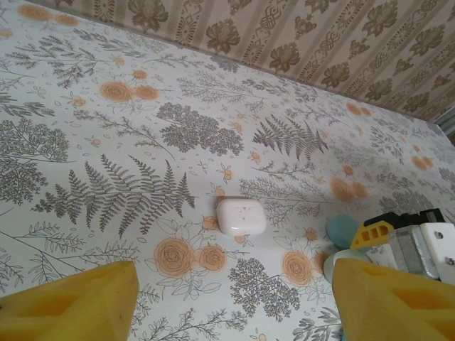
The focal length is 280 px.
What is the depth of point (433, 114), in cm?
79.0
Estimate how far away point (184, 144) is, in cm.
37.0
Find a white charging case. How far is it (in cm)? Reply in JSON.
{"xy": [240, 216], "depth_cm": 31.3}
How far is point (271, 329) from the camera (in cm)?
27.5
